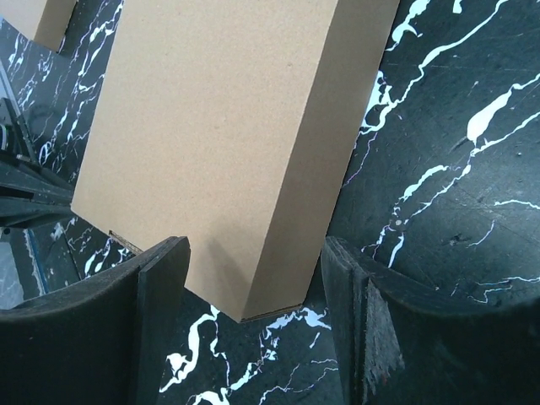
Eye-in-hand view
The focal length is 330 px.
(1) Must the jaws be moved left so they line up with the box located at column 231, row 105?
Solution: yes
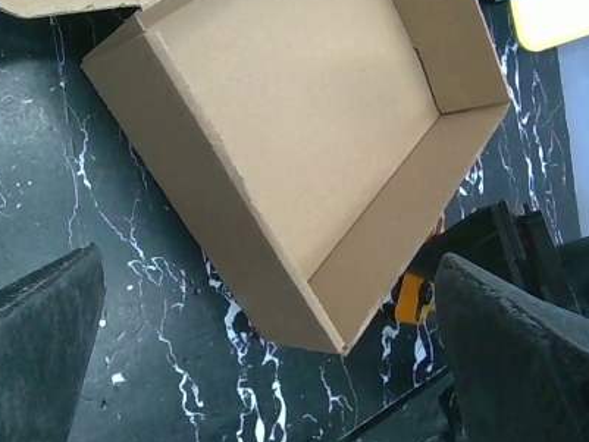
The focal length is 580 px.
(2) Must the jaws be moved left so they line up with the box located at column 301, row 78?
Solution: no
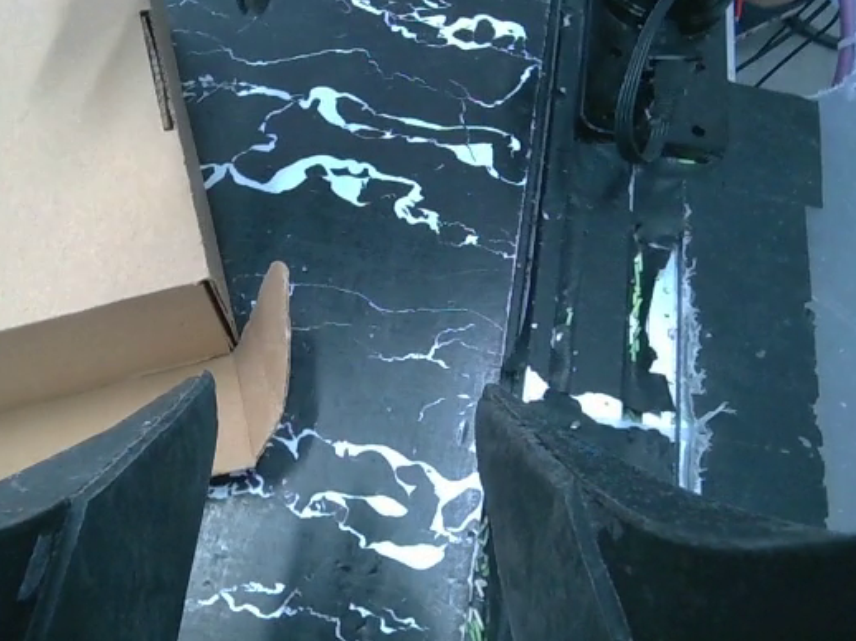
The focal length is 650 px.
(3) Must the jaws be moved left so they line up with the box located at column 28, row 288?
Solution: yes
